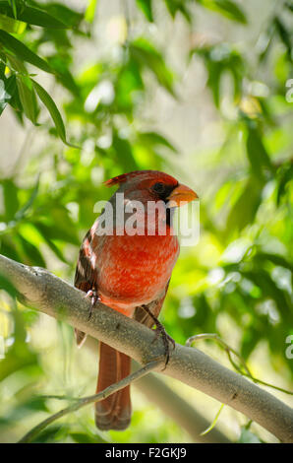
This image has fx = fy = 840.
**How about the red bird, does it exceed 40mm across? (Y/N)**
Y.

**In the real world, how wide is the thin twig at pixel (90,400) (mm)? A rough figure will do. Leave out the unit.**
5

**Of the thin twig at pixel (90,400) and the red bird, which is a longer way from the camera?**
red bird

**What's the distance from my viewpoint to the green leaf at pixel (51,110) (mm)? A rough figure will do. Leave out the unit.**
534

